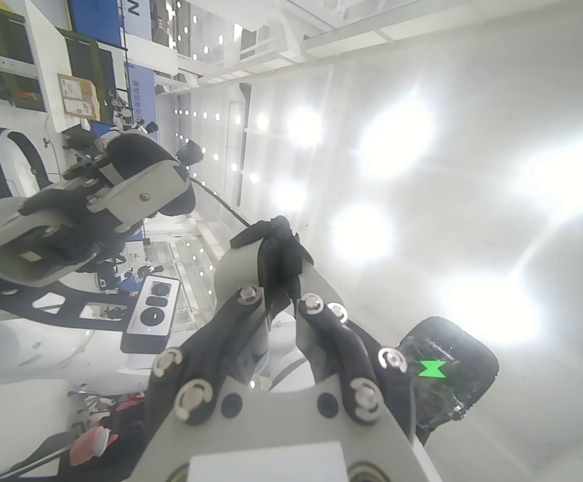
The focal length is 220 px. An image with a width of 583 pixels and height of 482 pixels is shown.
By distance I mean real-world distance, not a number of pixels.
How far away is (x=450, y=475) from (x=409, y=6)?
7684 millimetres

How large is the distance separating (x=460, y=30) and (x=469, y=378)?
15.408ft

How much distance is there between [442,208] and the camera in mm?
3582

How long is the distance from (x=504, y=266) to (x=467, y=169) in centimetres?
146.5

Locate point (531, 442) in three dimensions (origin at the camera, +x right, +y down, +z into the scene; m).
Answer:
(3.396, 2.860, 3.181)

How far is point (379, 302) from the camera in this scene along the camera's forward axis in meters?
4.483

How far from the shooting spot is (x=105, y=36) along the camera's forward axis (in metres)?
3.969

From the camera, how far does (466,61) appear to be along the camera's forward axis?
3.228 meters

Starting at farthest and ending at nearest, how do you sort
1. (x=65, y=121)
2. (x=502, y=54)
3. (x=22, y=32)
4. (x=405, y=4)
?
(x=405, y=4) → (x=502, y=54) → (x=22, y=32) → (x=65, y=121)

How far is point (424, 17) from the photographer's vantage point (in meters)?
3.357

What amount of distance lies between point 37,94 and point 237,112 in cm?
479.4

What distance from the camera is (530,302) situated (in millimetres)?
3059

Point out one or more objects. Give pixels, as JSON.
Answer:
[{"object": "zip tie", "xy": [224, 204]}]

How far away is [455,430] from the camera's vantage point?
3.785 metres

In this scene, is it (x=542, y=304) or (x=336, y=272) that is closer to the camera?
(x=542, y=304)

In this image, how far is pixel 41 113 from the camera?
2.525 meters

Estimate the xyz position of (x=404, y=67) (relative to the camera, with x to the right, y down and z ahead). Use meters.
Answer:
(1.818, -2.804, 3.748)

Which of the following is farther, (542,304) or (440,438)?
(440,438)
